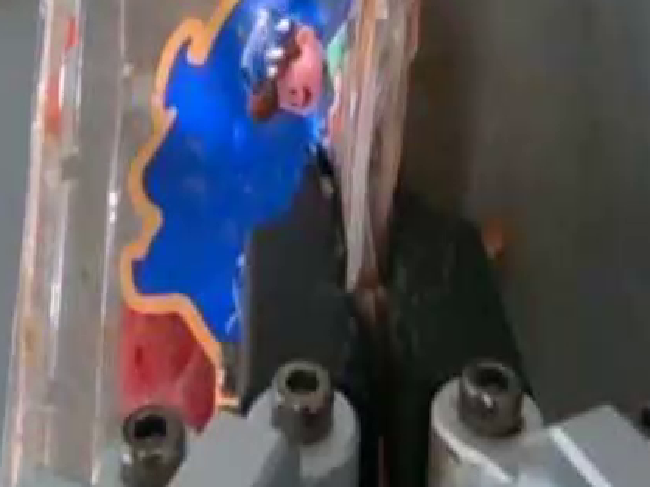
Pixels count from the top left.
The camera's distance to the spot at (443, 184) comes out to 0.138 metres.
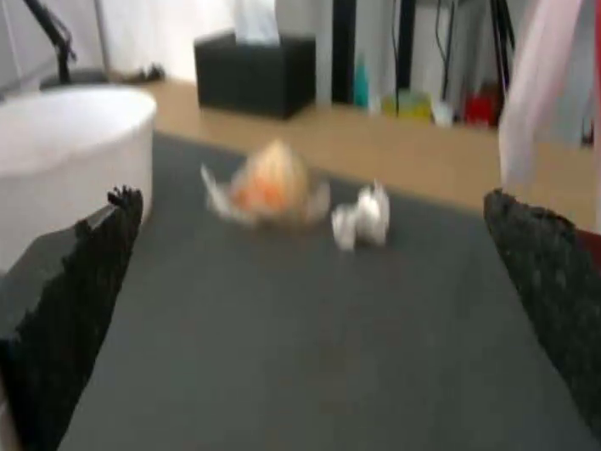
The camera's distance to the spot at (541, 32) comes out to 0.179 metres.
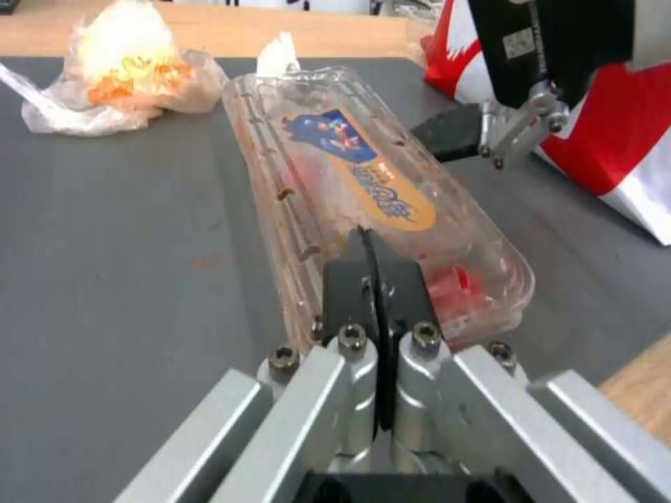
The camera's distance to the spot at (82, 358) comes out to 0.131 metres.
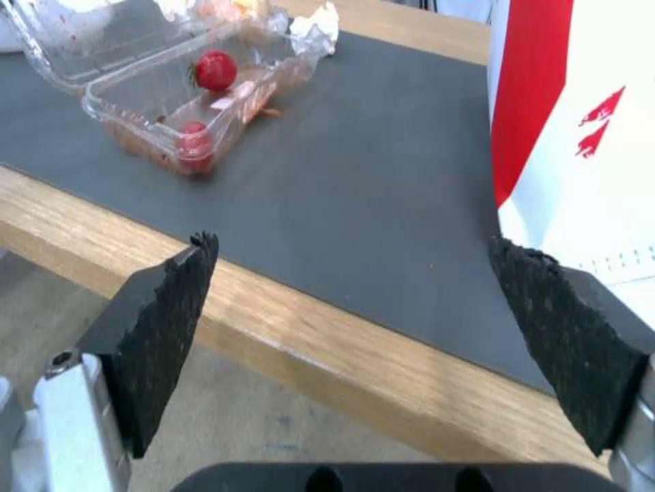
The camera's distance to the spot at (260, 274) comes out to 0.192 metres.
